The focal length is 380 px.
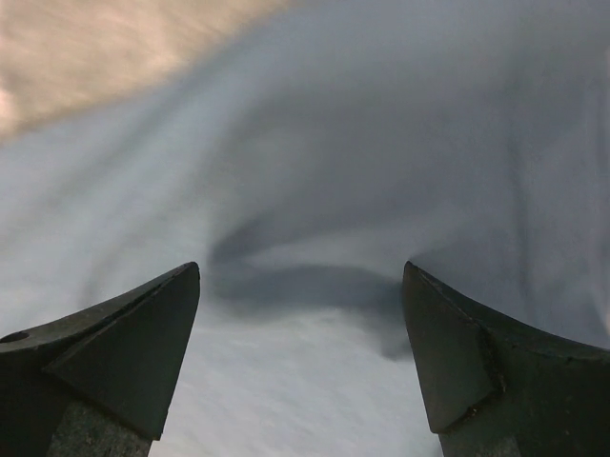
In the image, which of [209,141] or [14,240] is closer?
[209,141]

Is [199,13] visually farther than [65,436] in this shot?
Yes

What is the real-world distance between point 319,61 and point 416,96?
0.113 feet

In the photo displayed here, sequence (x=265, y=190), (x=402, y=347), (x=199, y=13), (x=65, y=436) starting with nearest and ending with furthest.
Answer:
(x=65, y=436) → (x=199, y=13) → (x=265, y=190) → (x=402, y=347)

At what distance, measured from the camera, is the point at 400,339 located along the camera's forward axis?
17.0cm

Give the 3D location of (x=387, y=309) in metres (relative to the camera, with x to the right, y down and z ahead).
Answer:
(0.033, 0.037, 0.164)

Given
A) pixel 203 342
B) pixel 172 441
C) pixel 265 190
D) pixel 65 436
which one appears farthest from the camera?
pixel 172 441

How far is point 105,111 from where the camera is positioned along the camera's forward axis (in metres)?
0.15

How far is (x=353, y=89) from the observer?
126 mm

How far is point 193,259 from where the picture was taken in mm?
171

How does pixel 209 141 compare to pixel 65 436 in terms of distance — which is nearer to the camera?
pixel 65 436

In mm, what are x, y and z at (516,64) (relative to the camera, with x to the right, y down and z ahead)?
(63, -50, 115)

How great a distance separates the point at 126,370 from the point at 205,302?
0.09 m

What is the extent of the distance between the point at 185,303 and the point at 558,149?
0.14 meters

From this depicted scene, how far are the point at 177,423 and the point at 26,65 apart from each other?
0.21 metres

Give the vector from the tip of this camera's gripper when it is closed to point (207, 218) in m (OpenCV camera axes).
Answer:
(-0.040, -0.022, 0.011)

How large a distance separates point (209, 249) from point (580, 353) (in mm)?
139

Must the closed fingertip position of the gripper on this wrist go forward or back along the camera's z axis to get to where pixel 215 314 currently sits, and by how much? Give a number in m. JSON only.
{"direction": "forward", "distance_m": 0.035}

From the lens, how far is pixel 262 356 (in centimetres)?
19.1

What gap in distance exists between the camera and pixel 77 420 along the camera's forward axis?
0.07 meters

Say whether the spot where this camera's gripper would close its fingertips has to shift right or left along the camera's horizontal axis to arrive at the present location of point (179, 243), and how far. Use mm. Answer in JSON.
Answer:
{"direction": "left", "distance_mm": 55}

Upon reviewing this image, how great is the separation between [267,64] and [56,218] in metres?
0.13

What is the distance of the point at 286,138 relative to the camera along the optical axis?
0.453 feet

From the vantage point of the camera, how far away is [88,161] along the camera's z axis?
158 mm

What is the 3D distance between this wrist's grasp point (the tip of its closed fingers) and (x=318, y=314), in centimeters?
3.3

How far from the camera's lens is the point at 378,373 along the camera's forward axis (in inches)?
7.17

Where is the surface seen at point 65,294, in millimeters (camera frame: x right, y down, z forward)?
(-132, 36, 197)
